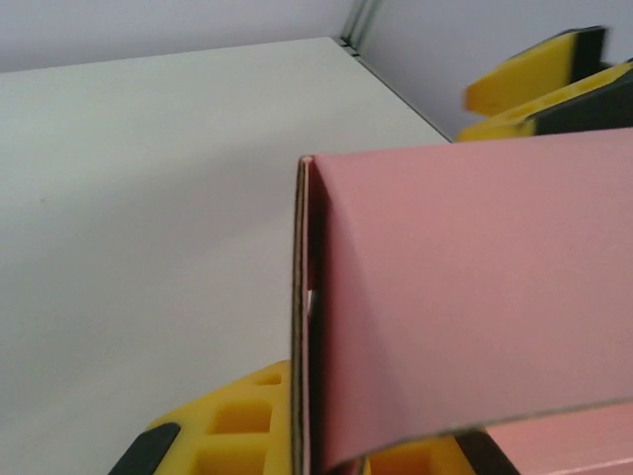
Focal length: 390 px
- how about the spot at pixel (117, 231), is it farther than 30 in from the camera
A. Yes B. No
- B.
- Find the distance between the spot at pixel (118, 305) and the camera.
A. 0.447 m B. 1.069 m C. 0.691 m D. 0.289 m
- D.
